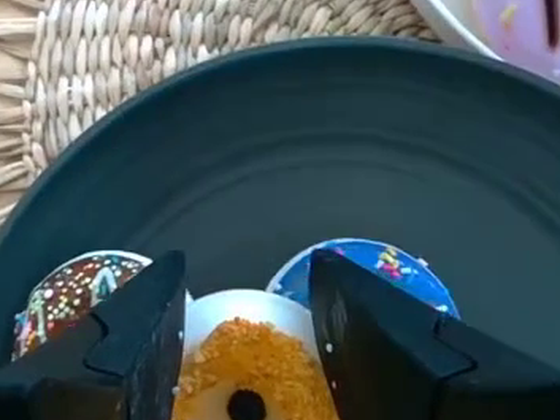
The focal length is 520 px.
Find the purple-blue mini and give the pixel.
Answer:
(372,271)

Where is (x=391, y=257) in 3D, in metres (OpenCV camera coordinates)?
(0.026, 0.011, 0.128)

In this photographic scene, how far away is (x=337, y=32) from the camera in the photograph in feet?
0.542

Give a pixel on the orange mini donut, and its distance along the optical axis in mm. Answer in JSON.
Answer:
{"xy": [238, 368], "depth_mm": 100}

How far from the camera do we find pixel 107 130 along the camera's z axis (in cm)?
12.5

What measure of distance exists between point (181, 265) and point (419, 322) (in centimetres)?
4.3

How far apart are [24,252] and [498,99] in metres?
0.127

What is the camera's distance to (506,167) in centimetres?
14.5

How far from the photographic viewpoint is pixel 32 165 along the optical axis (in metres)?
0.153

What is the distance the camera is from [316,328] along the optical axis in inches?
4.04

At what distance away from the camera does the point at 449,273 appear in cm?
14.5

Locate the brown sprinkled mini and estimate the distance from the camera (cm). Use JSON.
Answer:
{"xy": [70, 301], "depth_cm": 12.1}

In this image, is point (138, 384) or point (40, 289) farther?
point (40, 289)

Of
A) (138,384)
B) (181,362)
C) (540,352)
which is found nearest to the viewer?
(138,384)

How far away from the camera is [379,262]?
0.127 m

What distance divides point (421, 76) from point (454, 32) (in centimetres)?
1.7

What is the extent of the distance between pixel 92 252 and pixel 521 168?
11.4 centimetres

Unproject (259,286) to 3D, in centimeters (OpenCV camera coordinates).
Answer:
(-0.6, 2.1, 14.1)

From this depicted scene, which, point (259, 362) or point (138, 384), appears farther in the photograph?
point (259, 362)

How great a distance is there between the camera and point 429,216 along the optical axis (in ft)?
0.481
